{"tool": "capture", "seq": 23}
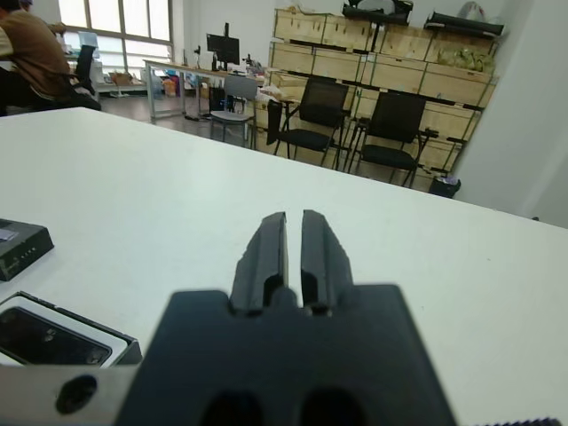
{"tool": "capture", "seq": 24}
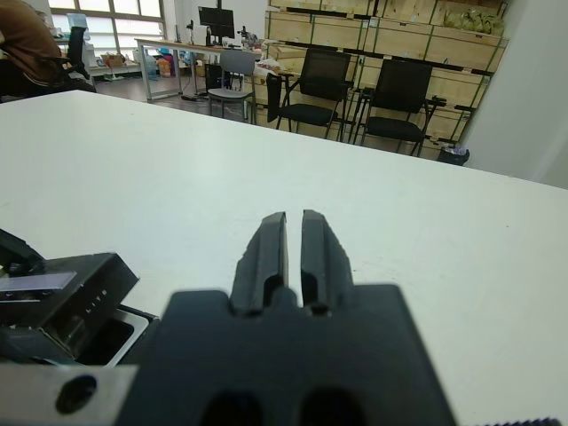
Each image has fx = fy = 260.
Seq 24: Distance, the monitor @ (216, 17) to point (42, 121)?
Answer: approx. 421.1cm
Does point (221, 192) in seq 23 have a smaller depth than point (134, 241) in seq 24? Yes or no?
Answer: no
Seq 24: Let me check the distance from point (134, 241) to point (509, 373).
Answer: approx. 34.4cm
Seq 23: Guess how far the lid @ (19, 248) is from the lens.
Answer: approx. 23.0cm
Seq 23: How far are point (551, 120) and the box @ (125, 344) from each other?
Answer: approx. 279.7cm
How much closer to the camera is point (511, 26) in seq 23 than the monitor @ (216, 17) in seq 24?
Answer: 161.5cm
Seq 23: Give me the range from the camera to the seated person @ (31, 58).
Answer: approx. 161.7cm
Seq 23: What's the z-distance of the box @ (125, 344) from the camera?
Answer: approx. 17.2cm
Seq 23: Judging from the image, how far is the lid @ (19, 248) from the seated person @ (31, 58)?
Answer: approx. 229.7cm
